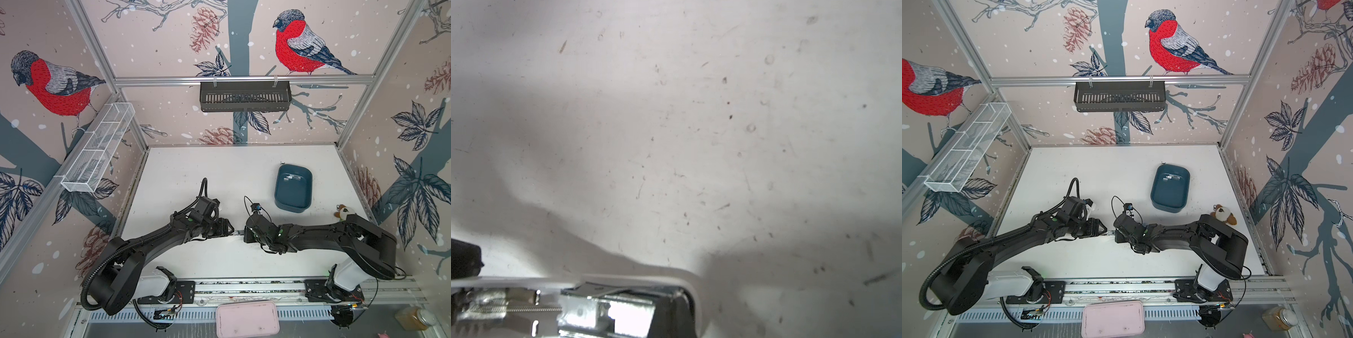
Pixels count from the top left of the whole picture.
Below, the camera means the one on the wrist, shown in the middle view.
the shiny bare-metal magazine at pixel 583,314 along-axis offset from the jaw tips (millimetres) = 9
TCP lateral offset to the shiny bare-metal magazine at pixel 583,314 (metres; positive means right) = -0.036
